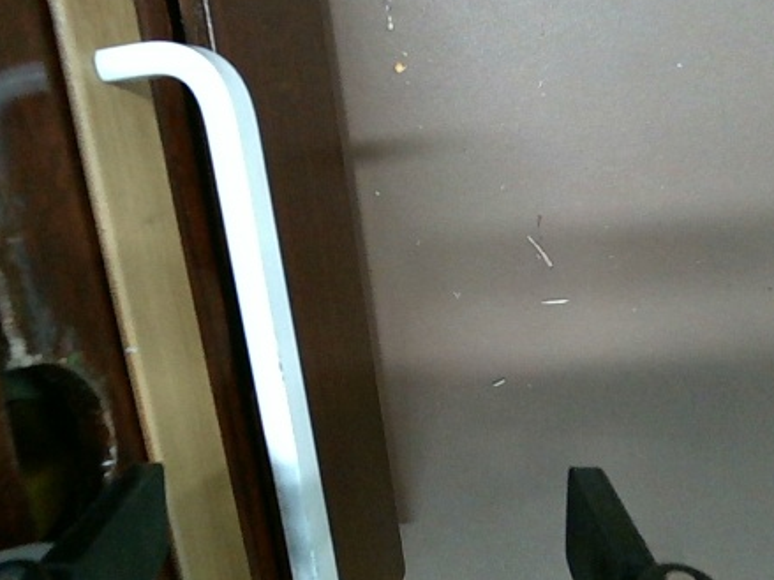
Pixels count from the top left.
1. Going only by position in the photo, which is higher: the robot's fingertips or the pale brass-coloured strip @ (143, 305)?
The pale brass-coloured strip @ (143, 305).
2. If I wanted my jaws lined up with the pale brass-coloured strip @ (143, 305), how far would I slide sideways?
Left: 5.1 cm.
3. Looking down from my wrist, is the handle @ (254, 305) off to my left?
Yes.
